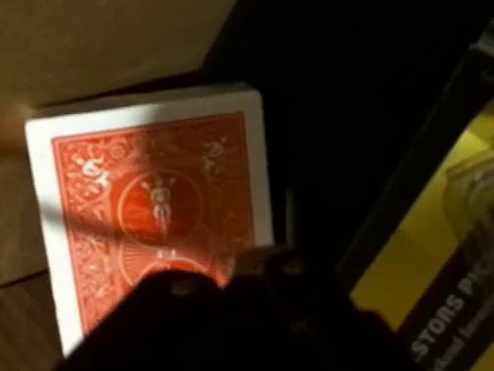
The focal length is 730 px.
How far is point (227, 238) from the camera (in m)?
0.222
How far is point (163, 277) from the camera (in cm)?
11.9
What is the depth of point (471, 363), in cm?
17.0
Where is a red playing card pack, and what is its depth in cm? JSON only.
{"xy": [150, 166], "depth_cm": 21.2}
